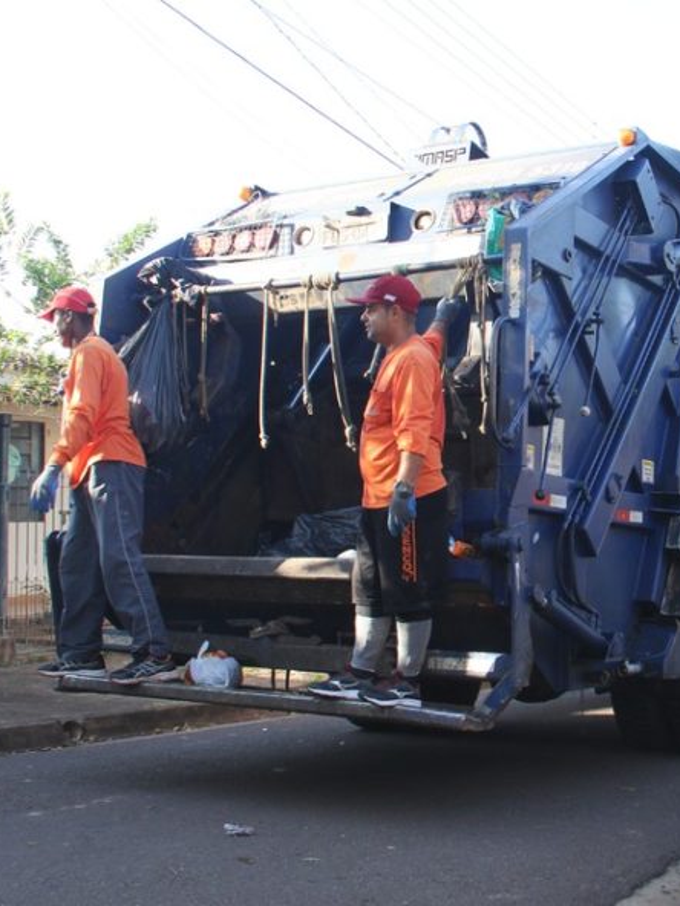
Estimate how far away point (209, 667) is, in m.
5.977
